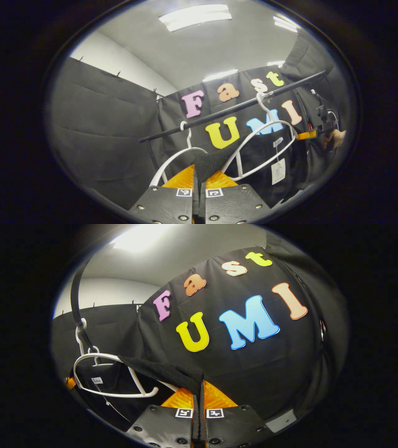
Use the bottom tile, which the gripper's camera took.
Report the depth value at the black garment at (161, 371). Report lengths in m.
0.123 m

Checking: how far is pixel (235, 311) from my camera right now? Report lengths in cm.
59.7 cm

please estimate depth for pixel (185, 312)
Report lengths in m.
0.793 m

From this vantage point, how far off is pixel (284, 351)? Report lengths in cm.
42.6 cm

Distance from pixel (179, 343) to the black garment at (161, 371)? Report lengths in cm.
67.7 cm

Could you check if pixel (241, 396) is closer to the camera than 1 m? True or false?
True

